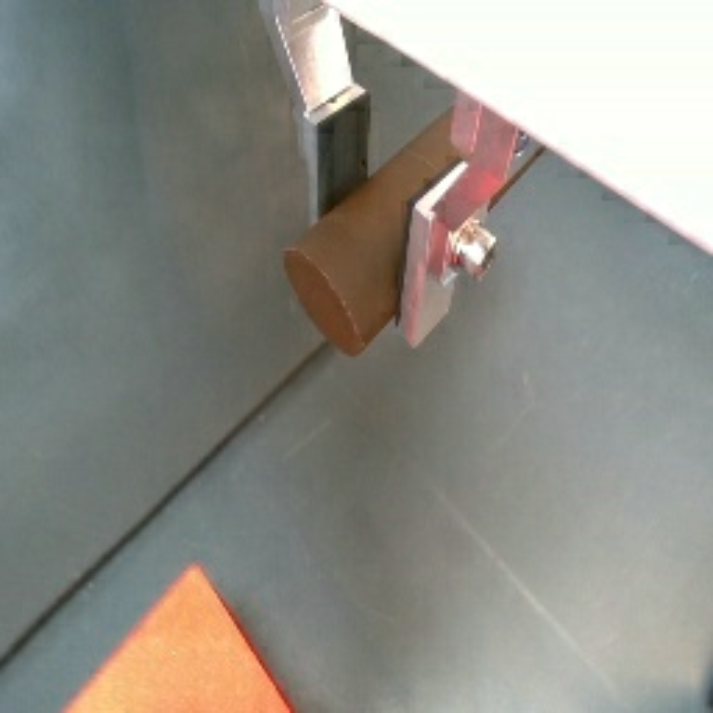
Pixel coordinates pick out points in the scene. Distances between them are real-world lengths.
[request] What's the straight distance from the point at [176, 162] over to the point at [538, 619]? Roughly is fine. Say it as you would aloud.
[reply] Two hundred twenty-seven millimetres.
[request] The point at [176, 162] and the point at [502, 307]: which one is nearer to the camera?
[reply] The point at [176, 162].
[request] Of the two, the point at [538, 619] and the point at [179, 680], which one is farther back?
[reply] The point at [538, 619].
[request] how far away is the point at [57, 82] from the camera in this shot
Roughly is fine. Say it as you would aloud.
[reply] One hundred seventy-eight millimetres.
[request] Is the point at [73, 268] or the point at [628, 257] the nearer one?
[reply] The point at [73, 268].
